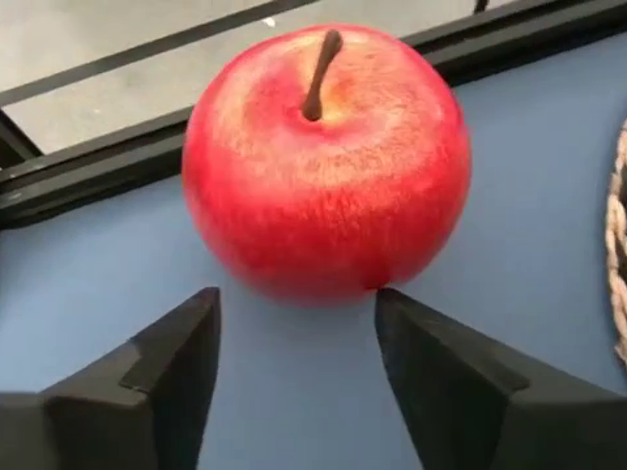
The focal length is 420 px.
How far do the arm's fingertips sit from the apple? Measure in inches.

1.6

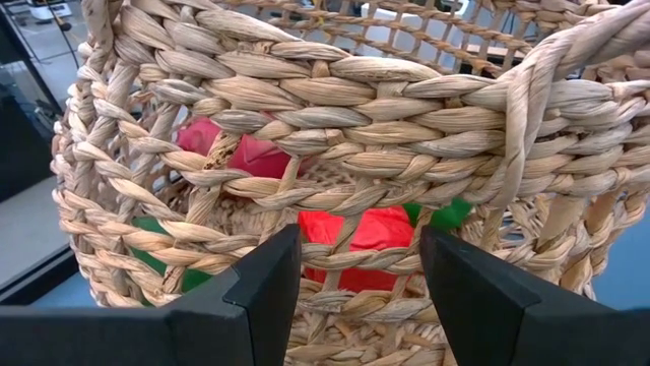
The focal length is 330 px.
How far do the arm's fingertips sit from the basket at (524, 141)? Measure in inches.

2.3

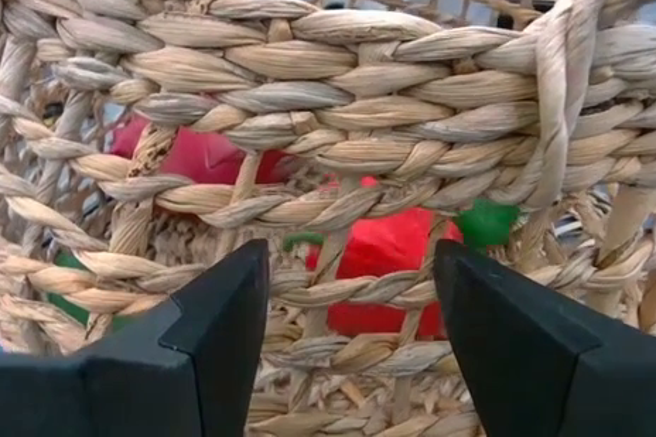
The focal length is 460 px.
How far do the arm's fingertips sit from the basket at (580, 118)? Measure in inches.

2.4

